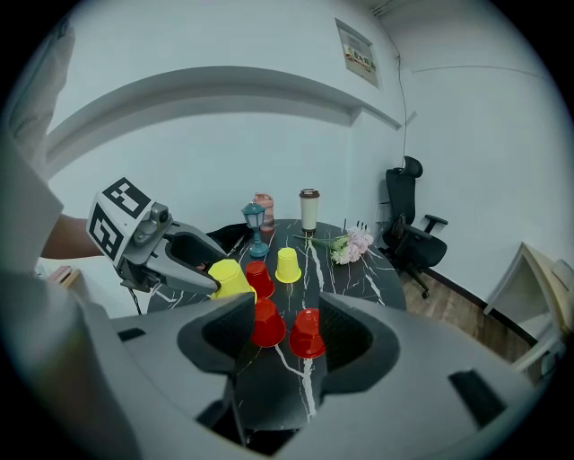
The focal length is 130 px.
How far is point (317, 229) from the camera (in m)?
0.64
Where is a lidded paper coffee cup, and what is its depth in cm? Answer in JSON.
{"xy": [308, 209], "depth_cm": 58.1}
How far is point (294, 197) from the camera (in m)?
0.86
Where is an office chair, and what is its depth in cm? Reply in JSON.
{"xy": [412, 234], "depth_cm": 80.9}
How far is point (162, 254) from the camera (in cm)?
13.3
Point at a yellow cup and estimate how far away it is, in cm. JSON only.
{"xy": [288, 265], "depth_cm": 34.2}
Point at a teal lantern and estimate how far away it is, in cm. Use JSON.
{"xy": [255, 221], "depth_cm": 42.3}
